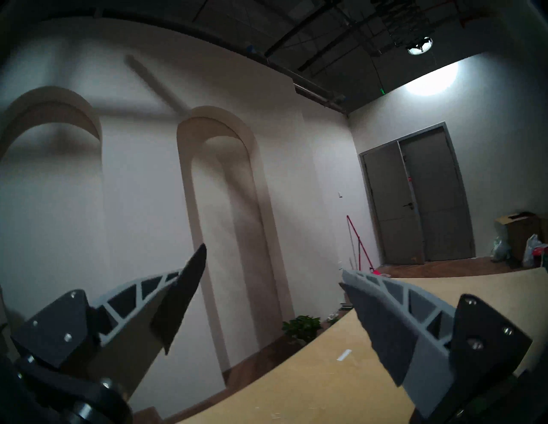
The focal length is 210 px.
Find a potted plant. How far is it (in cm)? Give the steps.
Location: (301, 329)
Endpoints: (287, 336), (320, 323)
Apparent size = √((320 − 287)² + (336 − 323)²) = 35 px
True size ≈ 28.5 cm
Depth = focal length × true size ÷ apparent size = 210 × 28.5 ÷ 35 = 171.0 cm
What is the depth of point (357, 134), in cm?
395.1
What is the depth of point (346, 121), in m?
4.05
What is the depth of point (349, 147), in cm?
384.7
